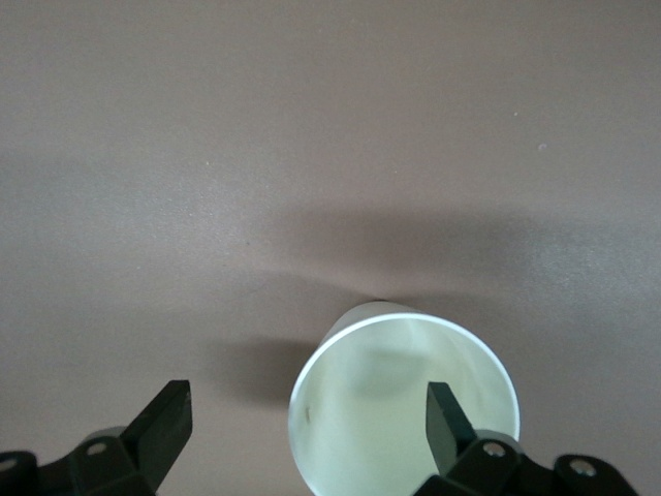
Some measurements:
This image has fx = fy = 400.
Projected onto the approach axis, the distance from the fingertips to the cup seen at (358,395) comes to 1.8 inches.
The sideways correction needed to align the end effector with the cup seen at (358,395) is 0.9 inches to the right.
